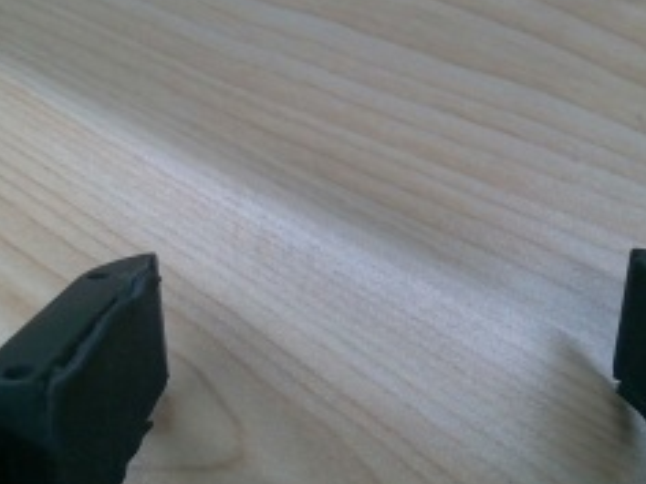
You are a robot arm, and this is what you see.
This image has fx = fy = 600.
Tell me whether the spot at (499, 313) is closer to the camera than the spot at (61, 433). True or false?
False
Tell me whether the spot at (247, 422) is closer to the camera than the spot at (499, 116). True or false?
True
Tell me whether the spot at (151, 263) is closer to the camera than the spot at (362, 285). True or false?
True
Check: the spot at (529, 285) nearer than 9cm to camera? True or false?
False
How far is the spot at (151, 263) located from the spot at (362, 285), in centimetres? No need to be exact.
~4cm
